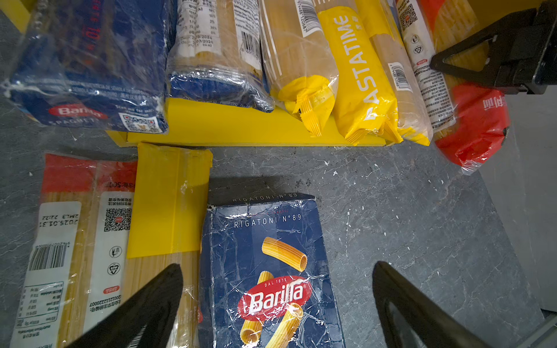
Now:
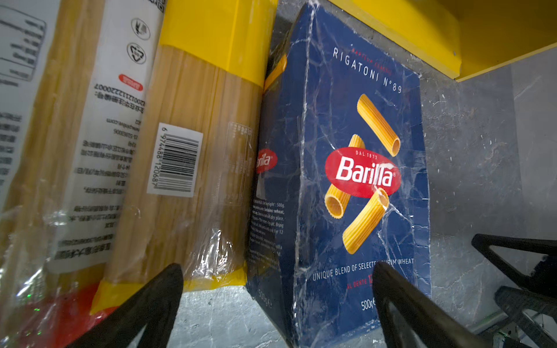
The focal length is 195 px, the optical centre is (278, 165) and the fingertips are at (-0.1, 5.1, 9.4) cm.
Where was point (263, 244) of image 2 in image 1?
out of view
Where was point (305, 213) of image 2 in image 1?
out of view
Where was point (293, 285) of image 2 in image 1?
out of view
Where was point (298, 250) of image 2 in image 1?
out of view
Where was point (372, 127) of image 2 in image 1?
[278, 257]
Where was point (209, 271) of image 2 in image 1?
out of view
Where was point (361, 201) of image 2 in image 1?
[275, 321]
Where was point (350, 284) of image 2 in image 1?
out of view
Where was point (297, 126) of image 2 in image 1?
[209, 294]
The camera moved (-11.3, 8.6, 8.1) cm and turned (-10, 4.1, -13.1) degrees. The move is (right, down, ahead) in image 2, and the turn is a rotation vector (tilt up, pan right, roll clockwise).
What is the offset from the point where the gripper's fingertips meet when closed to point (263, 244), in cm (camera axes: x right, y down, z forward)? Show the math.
Same point in image 1: out of view, so can't triangulate
Estimated depth ~ 12.7 cm
Right of the camera ~ -1.0 cm
Down from the camera ~ 4.8 cm
Offset = (right, down, depth) - fingertips = (-1.0, 4.8, 12.7) - (-0.1, 5.1, 9.4) = (-0.9, -0.3, 3.3) cm
Between the fingers? no
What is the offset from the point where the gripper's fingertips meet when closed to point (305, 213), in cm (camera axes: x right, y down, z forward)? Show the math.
Same point in image 1: out of view, so can't triangulate
Estimated depth ~ 11.6 cm
Right of the camera ~ 1.6 cm
Down from the camera ~ 2.7 cm
Offset = (right, down, depth) - fingertips = (1.6, 2.7, 11.6) - (-0.1, 5.1, 9.4) = (1.7, -2.4, 2.2) cm
Between the fingers? no
